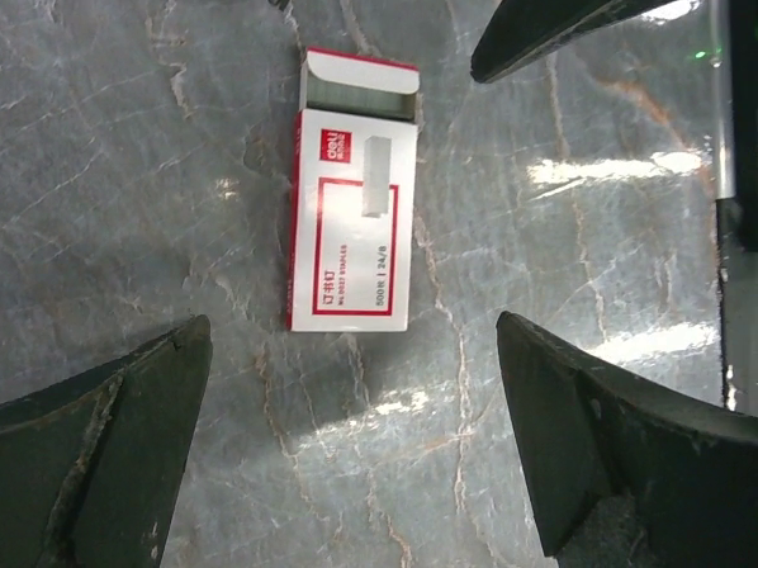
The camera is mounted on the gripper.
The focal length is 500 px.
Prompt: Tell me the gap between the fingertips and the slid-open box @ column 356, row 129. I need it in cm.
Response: 6.3

